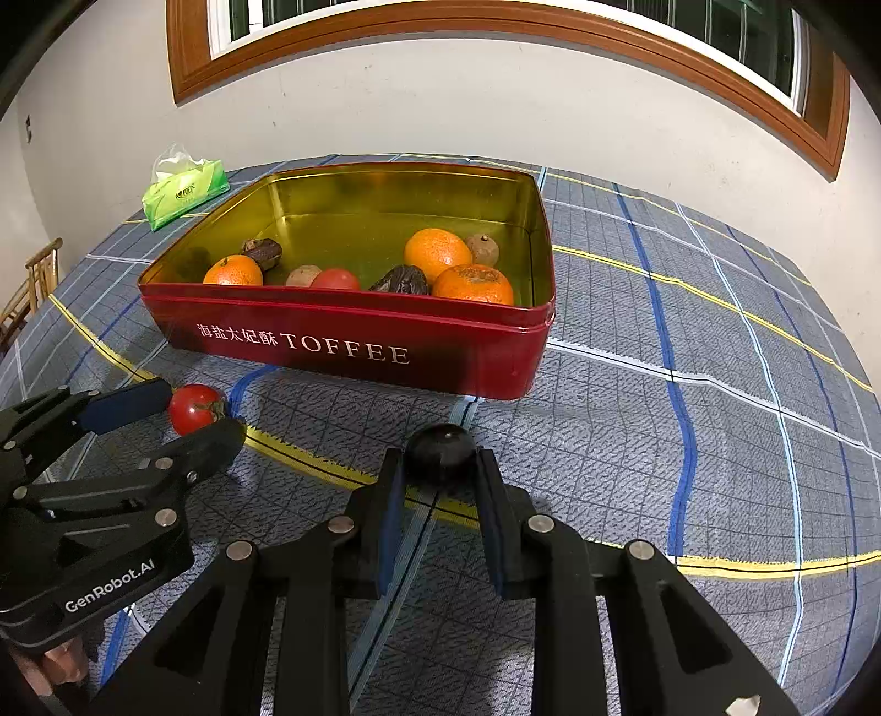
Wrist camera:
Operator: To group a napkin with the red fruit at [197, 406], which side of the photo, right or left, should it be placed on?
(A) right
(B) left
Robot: B
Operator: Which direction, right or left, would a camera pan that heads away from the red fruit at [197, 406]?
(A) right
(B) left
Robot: A
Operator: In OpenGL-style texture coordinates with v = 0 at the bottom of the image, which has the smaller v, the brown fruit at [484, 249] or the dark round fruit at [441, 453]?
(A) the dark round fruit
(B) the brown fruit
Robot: A
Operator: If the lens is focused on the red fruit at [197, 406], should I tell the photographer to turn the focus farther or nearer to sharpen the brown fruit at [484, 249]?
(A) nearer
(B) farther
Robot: B
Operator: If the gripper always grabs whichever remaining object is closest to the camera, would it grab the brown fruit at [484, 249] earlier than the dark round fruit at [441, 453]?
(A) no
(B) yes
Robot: A
